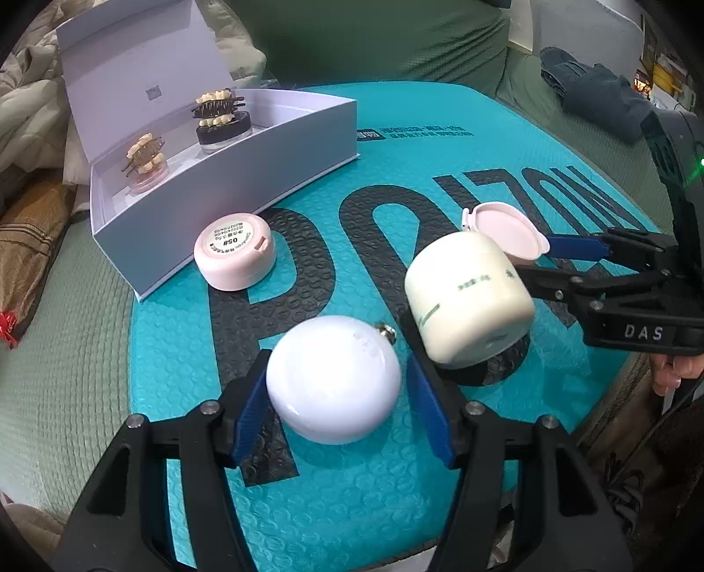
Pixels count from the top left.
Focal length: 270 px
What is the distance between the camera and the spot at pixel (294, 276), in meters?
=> 0.157 meters
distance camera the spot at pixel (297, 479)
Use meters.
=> 0.089 meters
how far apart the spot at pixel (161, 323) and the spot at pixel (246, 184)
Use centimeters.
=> 10.6 centimeters
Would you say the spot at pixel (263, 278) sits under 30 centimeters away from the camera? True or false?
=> true
